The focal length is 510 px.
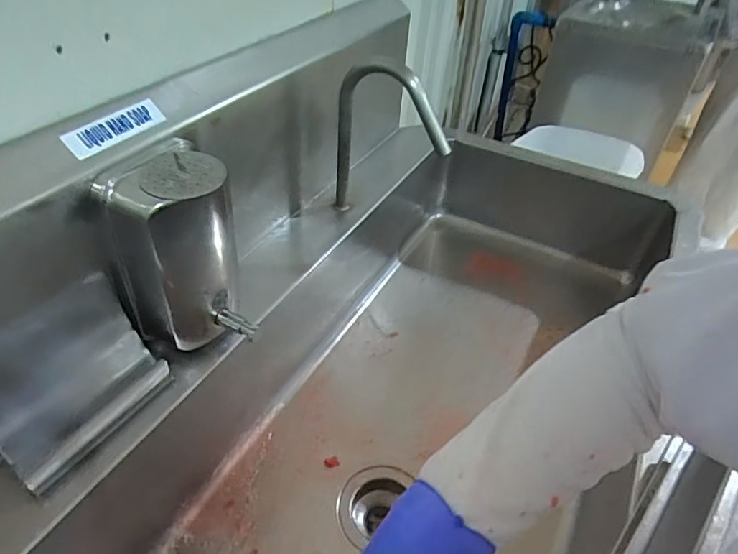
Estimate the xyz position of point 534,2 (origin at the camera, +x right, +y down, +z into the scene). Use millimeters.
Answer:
(569, -943, 1769)

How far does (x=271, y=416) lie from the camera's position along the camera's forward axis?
729mm

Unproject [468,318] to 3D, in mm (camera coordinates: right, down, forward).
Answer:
(175, 74, 904)

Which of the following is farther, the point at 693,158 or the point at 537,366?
the point at 693,158

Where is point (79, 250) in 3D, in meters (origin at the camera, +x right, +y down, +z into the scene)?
(-0.259, -0.024, 0.454)

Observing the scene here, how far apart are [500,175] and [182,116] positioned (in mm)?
713

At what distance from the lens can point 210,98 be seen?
561 mm

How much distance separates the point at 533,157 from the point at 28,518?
0.918m

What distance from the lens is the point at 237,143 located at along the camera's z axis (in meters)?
0.614

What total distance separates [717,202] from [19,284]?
7.698 ft

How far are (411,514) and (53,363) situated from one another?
1.133ft

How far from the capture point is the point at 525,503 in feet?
1.105

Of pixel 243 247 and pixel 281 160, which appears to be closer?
pixel 243 247

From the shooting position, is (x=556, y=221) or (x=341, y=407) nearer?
(x=341, y=407)

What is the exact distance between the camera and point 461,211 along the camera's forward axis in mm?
1127

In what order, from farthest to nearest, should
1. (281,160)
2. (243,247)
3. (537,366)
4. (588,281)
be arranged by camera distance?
(588,281) → (281,160) → (243,247) → (537,366)

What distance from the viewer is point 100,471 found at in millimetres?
471

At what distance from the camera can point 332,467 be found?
68.6 cm

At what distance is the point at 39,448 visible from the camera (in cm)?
44.7

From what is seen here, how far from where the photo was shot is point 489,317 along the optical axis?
0.911 meters

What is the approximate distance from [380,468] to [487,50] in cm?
139.2

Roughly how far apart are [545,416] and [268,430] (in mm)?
463

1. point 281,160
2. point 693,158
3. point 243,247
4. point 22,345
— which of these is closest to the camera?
point 22,345
